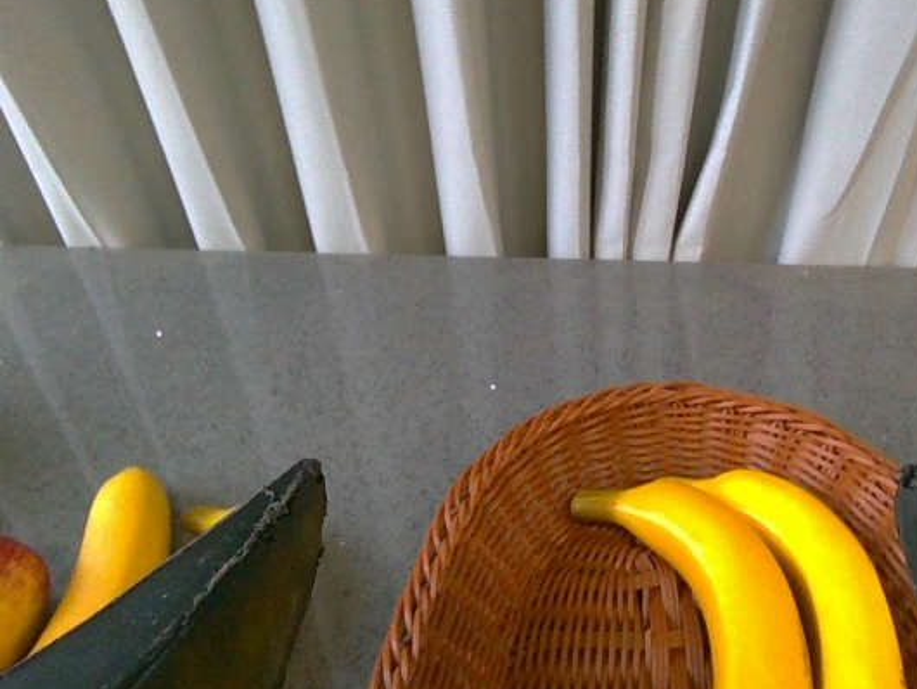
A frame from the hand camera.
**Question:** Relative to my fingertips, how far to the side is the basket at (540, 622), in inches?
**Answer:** I'd say 0.6 in to the left.

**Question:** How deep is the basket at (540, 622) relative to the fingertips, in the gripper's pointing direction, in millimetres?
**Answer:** Around 138 mm to go.

